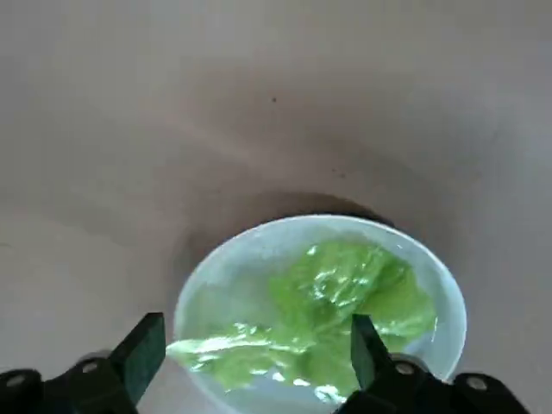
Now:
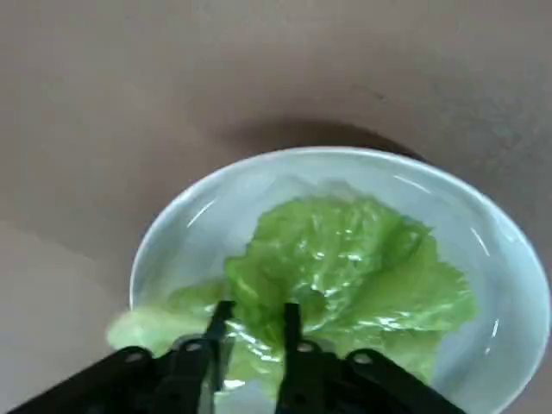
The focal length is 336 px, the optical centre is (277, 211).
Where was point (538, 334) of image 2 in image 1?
[460, 323]
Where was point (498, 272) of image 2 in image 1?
[430, 284]
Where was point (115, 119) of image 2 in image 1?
[159, 196]
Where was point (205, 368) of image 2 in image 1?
on the gripper
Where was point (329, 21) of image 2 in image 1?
[306, 132]
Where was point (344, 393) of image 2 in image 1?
on the gripper
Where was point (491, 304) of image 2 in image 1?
[429, 306]
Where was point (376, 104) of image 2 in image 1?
[341, 180]
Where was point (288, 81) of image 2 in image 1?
[282, 168]
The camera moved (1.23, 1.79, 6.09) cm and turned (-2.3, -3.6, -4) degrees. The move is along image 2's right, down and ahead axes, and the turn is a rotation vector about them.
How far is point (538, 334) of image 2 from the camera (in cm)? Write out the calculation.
Same point in image 1: (460, 323)
Lens distortion: small
With the camera's turn undone = (460, 323) rotated by (2.3, 3.6, 4) degrees = (478, 325)
Disparity in x = 478 - 538 = -60 px
Pixels from centre = 478 - 277 = 201 px
Depth = (focal length * move right - pixels from centre * move ahead) / disparity = (336 * 1.23 - 201 * 6.09) / (-60) = (413.28 - 1224.09) / (-60) = -810.81 / (-60) = 13.5 cm
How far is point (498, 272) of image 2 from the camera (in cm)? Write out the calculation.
Same point in image 1: (430, 284)
Lens distortion: small
With the camera's turn undone = (430, 284) rotated by (2.3, 3.6, 4) degrees = (450, 283)
Disparity in x = 450 - 498 = -48 px
Pixels from centre = 450 - 277 = 173 px
Depth = (focal length * move right - pixels from centre * move ahead) / disparity = (336 * 1.23 - 173 * 6.09) / (-48) = (413.28 - 1053.57) / (-48) = -640.29 / (-48) = 13.3 cm
